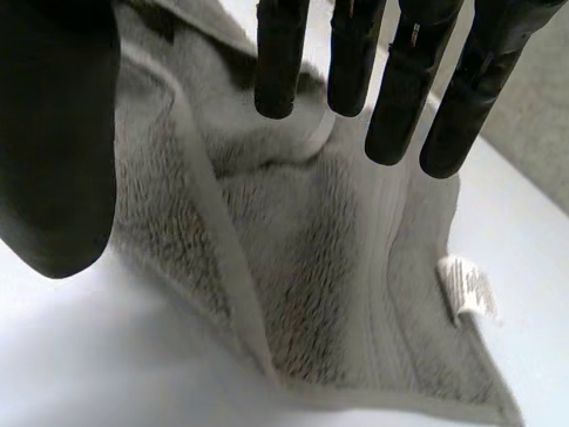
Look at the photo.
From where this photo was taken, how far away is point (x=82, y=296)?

Point (x=82, y=296) sits about 11.4 inches away.

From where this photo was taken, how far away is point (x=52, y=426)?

Point (x=52, y=426) sits about 9.5 inches away.

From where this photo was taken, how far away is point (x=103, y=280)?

Point (x=103, y=280) sits about 11.8 inches away.

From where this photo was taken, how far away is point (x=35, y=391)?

Point (x=35, y=391) sits about 9.8 inches away.

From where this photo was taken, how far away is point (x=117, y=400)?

Point (x=117, y=400) sits about 10.3 inches away.

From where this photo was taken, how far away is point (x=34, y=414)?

Point (x=34, y=414) sits about 9.5 inches away.

